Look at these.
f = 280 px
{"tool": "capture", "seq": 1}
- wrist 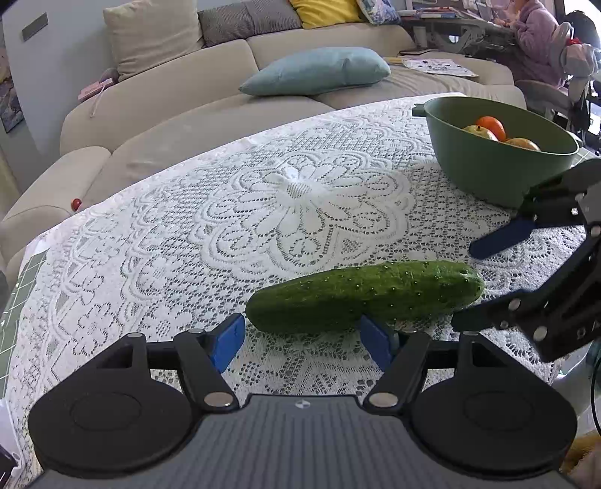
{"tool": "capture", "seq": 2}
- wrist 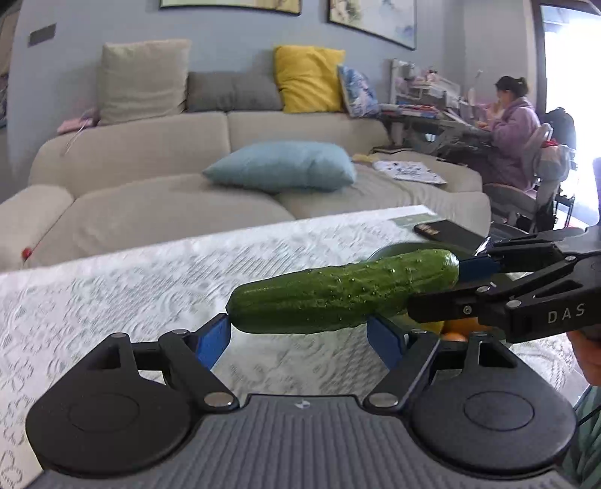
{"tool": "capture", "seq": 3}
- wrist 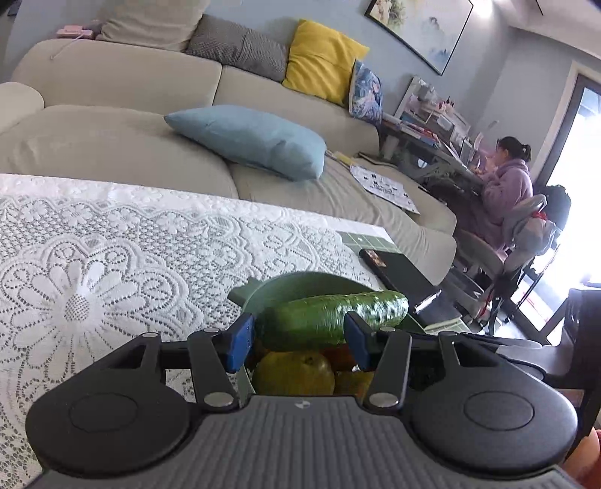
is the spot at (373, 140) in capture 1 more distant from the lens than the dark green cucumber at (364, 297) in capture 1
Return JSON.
{"value": true}
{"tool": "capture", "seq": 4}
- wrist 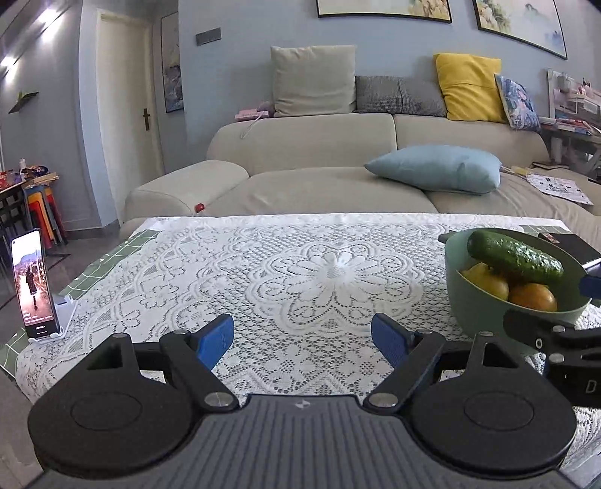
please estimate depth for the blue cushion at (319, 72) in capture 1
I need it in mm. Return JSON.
{"value_mm": 689}
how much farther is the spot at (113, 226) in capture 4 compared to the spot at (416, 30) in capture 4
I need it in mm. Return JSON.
{"value_mm": 938}
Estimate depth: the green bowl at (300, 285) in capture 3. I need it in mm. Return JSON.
{"value_mm": 258}
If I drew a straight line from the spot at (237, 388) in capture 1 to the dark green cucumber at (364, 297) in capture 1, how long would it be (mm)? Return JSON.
{"value_mm": 99}
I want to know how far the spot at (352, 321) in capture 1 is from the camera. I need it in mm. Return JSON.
{"value_mm": 157}
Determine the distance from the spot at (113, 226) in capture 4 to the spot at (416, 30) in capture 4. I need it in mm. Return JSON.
{"value_mm": 2702}
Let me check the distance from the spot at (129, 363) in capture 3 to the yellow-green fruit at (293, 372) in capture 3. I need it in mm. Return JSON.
{"value_mm": 132}
